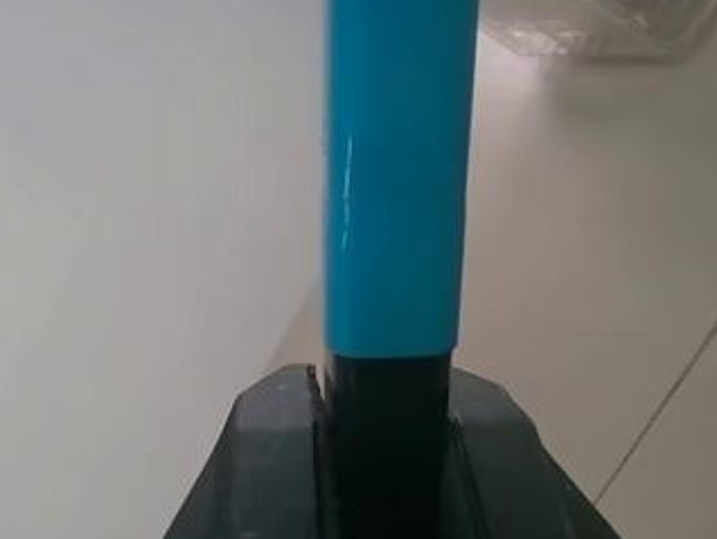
### Please tell me the depth of point (321, 452) as seen from the camera.
[A] 0.034m
[B] 0.075m
[C] 0.016m
B

### What's the camera depth reading for point (86, 393)?
[A] 2.791m
[B] 0.707m
[C] 1.405m
[D] 0.356m
B

### Who is nearer to the camera, point (388, 283) or point (677, 458)?
[A] point (388, 283)
[B] point (677, 458)
A

### Give me the depth of point (375, 197).
[A] 0.117m
[B] 0.069m
[C] 0.198m
B

